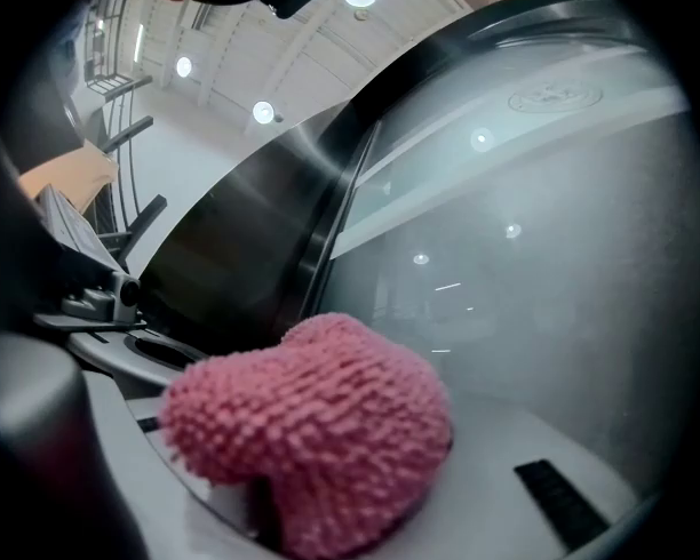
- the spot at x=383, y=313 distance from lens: 136 mm
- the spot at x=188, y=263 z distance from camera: 192 mm
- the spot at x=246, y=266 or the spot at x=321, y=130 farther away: the spot at x=321, y=130
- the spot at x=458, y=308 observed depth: 89 mm
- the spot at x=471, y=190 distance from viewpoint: 114 mm
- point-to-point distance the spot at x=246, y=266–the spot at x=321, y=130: 547 mm
